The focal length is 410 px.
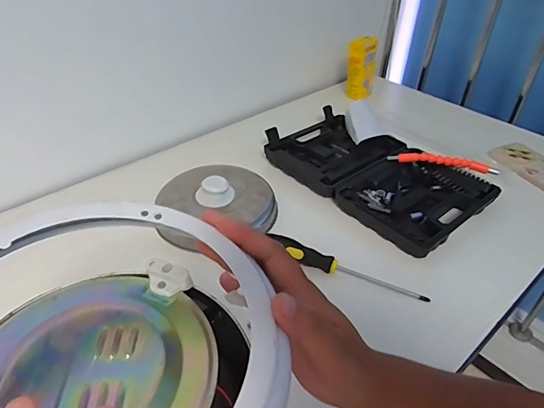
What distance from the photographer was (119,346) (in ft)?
0.867

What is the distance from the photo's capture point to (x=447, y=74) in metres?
1.074

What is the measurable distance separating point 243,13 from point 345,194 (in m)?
0.767

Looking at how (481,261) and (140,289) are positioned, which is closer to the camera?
(140,289)

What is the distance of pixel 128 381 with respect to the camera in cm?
24.5

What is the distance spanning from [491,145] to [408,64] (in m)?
0.378

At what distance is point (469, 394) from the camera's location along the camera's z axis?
1.018ft

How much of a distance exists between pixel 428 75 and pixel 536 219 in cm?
53.8

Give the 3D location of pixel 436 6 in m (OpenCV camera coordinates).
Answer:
(0.422, -0.506, 1.050)

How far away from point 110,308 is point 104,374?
0.165 feet

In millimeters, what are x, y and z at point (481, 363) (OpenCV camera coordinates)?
(663, 506, 1294)

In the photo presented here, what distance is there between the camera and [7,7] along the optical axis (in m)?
0.862

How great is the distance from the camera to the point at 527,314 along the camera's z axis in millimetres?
1250

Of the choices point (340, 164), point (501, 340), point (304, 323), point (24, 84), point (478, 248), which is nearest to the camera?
point (304, 323)

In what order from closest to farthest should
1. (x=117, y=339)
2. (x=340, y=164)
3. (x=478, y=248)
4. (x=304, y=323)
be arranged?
(x=304, y=323), (x=117, y=339), (x=340, y=164), (x=478, y=248)

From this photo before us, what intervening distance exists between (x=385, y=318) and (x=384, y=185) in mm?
237

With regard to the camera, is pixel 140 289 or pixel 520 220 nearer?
pixel 140 289

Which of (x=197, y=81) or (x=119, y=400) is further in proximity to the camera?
(x=197, y=81)

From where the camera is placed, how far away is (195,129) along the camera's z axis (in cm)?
137.5

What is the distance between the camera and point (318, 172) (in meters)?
0.685

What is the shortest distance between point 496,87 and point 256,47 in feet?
2.194

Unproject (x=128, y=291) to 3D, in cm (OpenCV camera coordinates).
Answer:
(-10.7, 6.5, 30.4)

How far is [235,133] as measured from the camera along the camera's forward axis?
0.868 m
